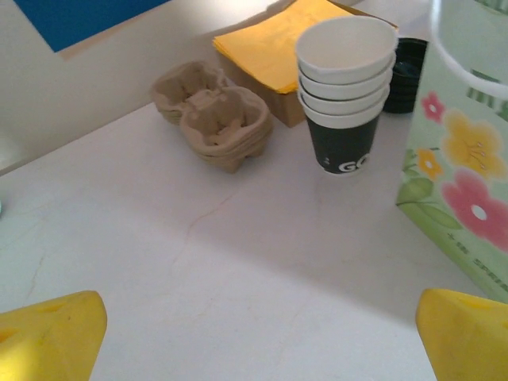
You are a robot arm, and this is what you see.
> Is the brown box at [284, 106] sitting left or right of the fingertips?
Right
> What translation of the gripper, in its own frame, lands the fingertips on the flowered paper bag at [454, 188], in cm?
15.2 cm to the right / 3.1 cm down / 14.8 cm forward
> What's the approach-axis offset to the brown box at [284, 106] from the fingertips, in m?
Approximately 0.364 m
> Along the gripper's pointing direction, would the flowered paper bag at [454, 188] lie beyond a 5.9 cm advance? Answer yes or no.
Yes
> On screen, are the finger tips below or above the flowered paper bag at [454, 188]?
Below
